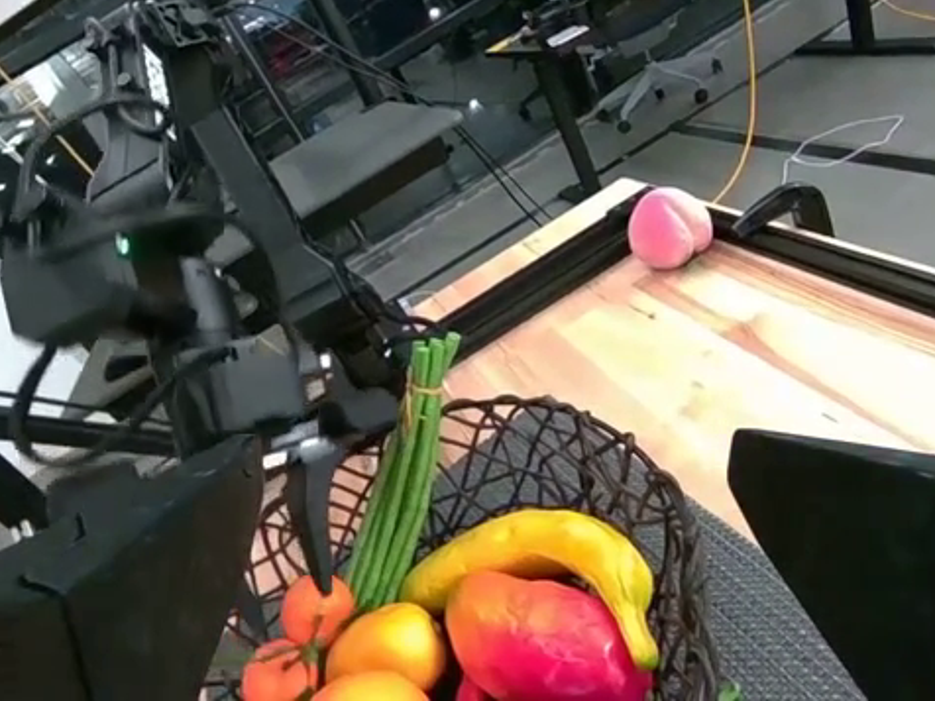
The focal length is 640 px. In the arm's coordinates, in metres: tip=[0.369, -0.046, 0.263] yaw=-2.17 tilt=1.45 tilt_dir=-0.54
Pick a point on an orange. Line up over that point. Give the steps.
Orange: pixel (391, 641)
Spot straight below the gripper: below the image
Offset right in the image ≈ -0.147 m
Offset up in the image ≈ 0.149 m
Image right, in the arm's axes = (cos(yaw), sin(yaw)) = (cos(-2.17), sin(-2.17)) = (-0.564, -0.826)
Image up, in the arm's axes = (-sin(yaw), cos(yaw)) = (0.826, -0.564)
Move = offset right × image right + offset up × image up = -0.147 × (-0.564, -0.826) + 0.149 × (0.826, -0.564) = (0.206, 0.037) m
Goal = tip + move = (0.369, -0.046) + (0.206, 0.037) = (0.575, -0.009) m
Distance to move = √(0.206² + 0.037²) = 0.209 m
Lined up to begin with (within 0.02 m)? 0.209 ≥ 0.02, so no
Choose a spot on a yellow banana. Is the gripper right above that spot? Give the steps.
Yellow banana: pixel (539, 542)
Spot straight below the gripper: below the image
Offset right in the image ≈ -0.050 m
Offset up in the image ≈ 0.174 m
Image right, in the arm's axes = (cos(yaw), sin(yaw)) = (cos(-2.17), sin(-2.17)) = (-0.564, -0.826)
Image up, in the arm's axes = (-sin(yaw), cos(yaw)) = (0.826, -0.564)
Move = offset right × image right + offset up × image up = -0.050 × (-0.564, -0.826) + 0.174 × (0.826, -0.564) = (0.172, -0.057) m
Goal = tip + move = (0.369, -0.046) + (0.172, -0.057) = (0.541, -0.103) m
Distance to move = √(0.172² + (-0.057)²) = 0.181 m
Lined up (within 0.02 m)? 0.181 ≥ 0.02, so no
